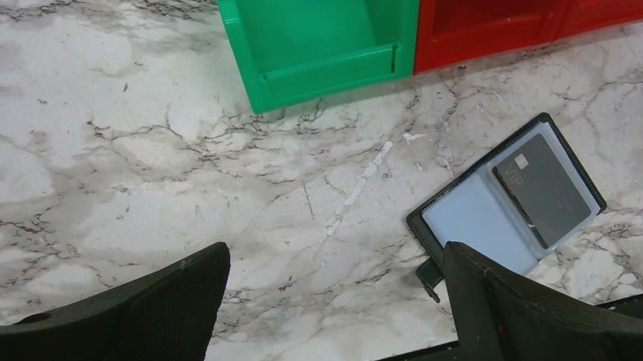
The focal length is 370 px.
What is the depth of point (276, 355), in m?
0.286
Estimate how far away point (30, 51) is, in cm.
25.7
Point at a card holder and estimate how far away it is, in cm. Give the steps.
Pixel: (509, 217)
Endpoints: (420, 280), (577, 159)
Size in the image = sqrt((577 - 420)^2 + (280 - 159)^2) = 198 px
Physical size: about 17.4 cm
Distance = focal length * physical size / size in the image = 370 * 17.4 / 198 = 32.5 cm
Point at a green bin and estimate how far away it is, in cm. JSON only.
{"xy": [319, 46], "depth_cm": 28.9}
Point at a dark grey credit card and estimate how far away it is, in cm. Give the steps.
Pixel: (532, 176)
Endpoints: (515, 150), (568, 231)
Size in the image = sqrt((568 - 515)^2 + (231 - 150)^2) = 97 px
Physical size: about 8.4 cm
Distance = focal length * physical size / size in the image = 370 * 8.4 / 97 = 32.0 cm
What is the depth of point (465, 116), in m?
0.312
